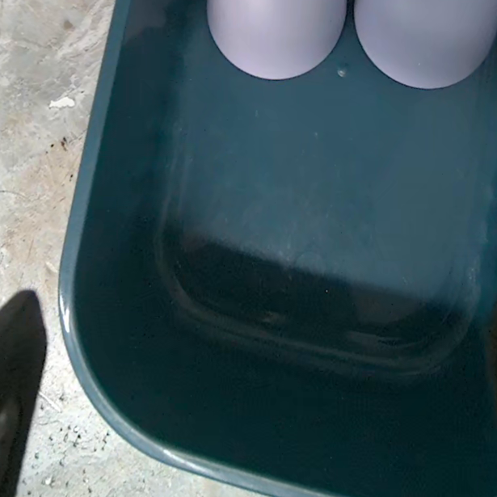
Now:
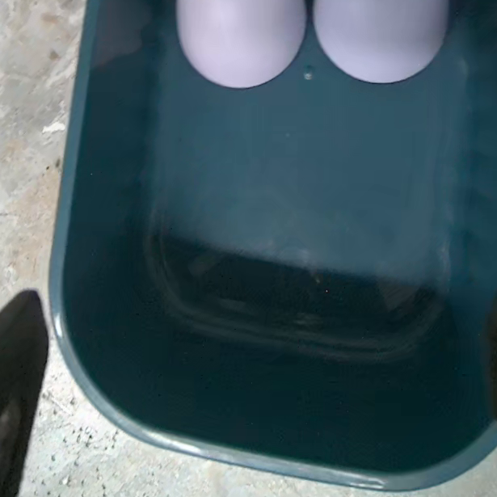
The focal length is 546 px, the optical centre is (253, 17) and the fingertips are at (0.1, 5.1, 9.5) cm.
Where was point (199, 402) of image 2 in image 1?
[203, 414]
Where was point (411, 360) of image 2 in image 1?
[432, 384]
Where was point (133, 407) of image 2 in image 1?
[135, 413]
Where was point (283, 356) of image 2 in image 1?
[295, 370]
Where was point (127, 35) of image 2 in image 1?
[155, 10]
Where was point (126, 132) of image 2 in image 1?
[146, 115]
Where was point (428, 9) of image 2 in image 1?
[482, 13]
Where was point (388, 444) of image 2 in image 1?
[403, 475]
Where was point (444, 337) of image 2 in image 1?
[469, 363]
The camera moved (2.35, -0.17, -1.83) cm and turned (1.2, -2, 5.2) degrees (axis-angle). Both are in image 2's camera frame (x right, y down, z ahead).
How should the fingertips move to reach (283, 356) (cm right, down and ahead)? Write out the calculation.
Match in image 1: (295, 370)
Lens distortion: small
Corrected for the turn = (295, 370) rotated by (-1.2, 2, -5.2) degrees = (348, 382)
Shift in x = 348 − 283 = 65 px
Pixels from centre = 348 − 253 = 95 px
Depth = (focal length × move right − pixels from centre × move ahead) ÷ shift = (546 × 2.35 − 95 × (-1.83)) ÷ 65 = (1283.1 − (-173.85)) ÷ 65 = 1456.95 ÷ 65 = 22.4 cm
Right of the camera ≈ 1.2 cm
Down from the camera ≈ 13.0 cm
From the fingertips = (right, down, depth) − fingertips = (1.2, 13.0, 22.4) − (0.1, 5.1, 9.5) = (1.1, 7.9, 12.9) cm
Between the fingers? no
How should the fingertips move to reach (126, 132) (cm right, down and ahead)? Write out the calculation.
Match in image 1: (146, 115)
Lens distortion: small
Corrected for the turn = (146, 115) rotated by (-1.2, 2, -5.2) degrees = (175, 135)
Shift in x = 175 − 126 = 49 px
Pixels from centre = 175 − 253 = -78 px
Depth = (focal length × move right − pixels from centre × move ahead) ÷ shift = (546 × 2.35 − (-78) × (-1.83)) ÷ 49 = (1283.1 − 142.74) ÷ 49 = 1140.36 ÷ 49 = 23.3 cm
Right of the camera ≈ -5.4 cm
Down from the camera ≈ 4.6 cm
From the fingertips = (right, down, depth) − fingertips = (-5.4, 4.6, 23.3) − (0.1, 5.1, 9.5) = (-5.5, -0.5, 13.8) cm
Between the fingers? no
